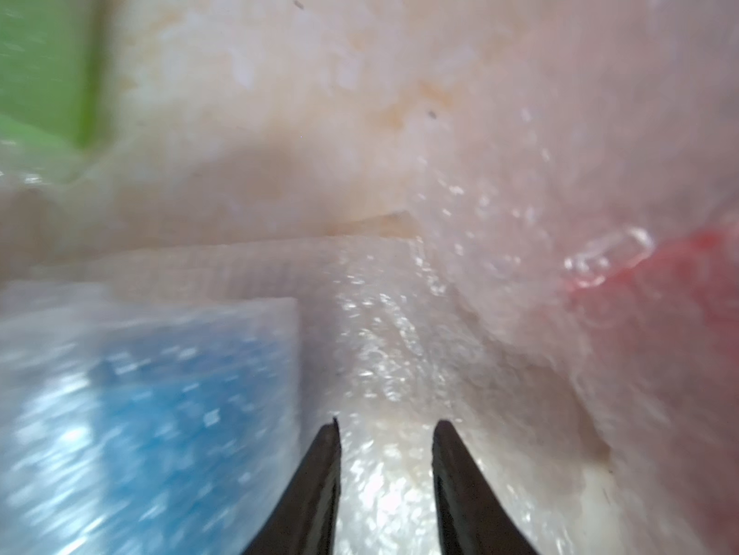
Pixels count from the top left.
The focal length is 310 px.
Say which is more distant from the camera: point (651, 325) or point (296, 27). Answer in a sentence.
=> Point (296, 27), it's more distant.
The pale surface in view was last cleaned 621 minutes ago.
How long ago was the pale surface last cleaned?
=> The pale surface was last cleaned 621 minutes ago.
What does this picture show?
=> A close-up view past two dark gripper tips shows clear bubble wrap and colourful items, some of them wrapped, on a pale mottled surface.
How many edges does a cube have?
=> Twelve edges
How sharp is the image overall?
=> Rather blurry
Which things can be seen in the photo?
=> Bubble wrap, blue, red and green items, dark gripper tips
